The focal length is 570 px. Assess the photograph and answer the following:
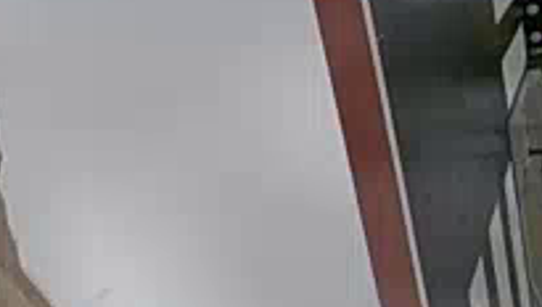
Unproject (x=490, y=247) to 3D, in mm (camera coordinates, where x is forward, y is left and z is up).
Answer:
(5022, -1778, -775)

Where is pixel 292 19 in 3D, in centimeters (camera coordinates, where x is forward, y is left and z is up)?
(42.6, -1.4, 9.8)

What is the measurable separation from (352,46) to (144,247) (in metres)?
2.566

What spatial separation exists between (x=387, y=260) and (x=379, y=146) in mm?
583

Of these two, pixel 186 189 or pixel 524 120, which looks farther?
pixel 524 120

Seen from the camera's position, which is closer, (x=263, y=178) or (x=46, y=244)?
(x=46, y=244)

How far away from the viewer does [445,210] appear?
12.955 feet

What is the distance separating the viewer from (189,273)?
315 mm

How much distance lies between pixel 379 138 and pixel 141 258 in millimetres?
2764

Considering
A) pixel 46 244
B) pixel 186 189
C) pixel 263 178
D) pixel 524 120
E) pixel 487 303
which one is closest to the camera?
pixel 46 244

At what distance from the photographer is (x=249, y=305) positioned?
14.33 inches

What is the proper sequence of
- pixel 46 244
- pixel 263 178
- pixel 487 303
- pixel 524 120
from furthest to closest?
pixel 524 120 > pixel 487 303 > pixel 263 178 > pixel 46 244

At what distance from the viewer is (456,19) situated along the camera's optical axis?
4578 millimetres

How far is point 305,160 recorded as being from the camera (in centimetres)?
43.5

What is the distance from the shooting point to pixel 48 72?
0.788 ft

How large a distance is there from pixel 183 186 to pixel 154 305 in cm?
6.6

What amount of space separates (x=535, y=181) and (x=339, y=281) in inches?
289.71

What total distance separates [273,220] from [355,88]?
7.966 ft

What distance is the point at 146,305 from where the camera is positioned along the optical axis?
28.5cm

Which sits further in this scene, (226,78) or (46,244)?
(226,78)

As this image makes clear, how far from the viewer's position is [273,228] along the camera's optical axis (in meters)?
0.393

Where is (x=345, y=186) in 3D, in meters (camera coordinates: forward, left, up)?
(0.490, -0.059, -0.027)

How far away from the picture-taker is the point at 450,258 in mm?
3971
